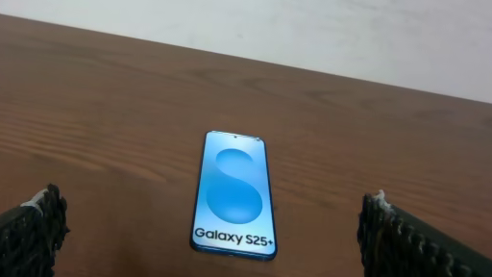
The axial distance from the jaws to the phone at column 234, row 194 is 16.7 cm.
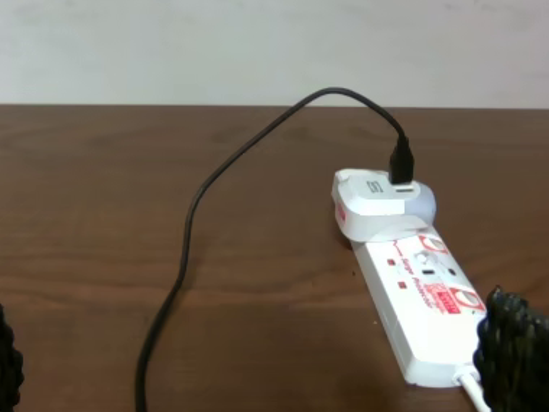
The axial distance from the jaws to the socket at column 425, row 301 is 16.8 cm.
